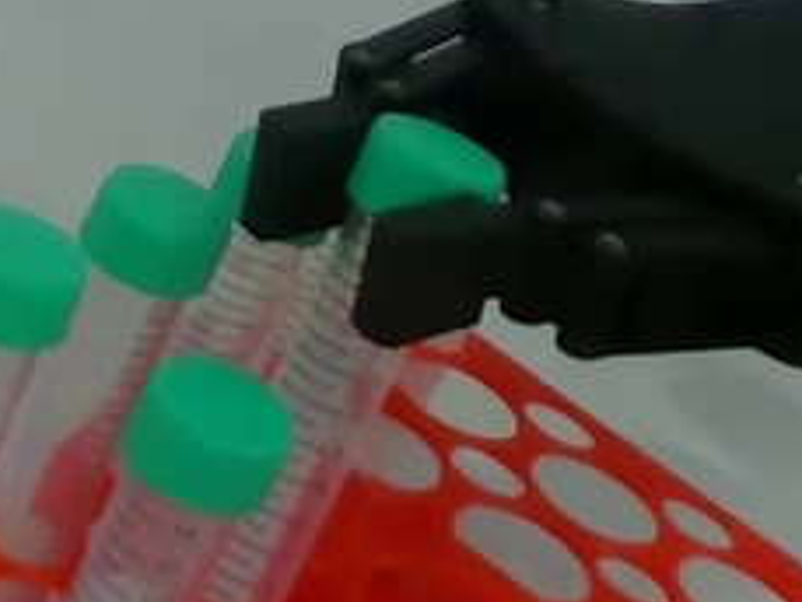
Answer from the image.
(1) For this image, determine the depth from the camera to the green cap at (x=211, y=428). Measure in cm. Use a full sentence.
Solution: From where the picture was taken, the green cap at (x=211, y=428) is about 27.5cm away.
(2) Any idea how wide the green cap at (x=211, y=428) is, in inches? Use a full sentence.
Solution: Edge to edge, the green cap at (x=211, y=428) spans 0.8in.
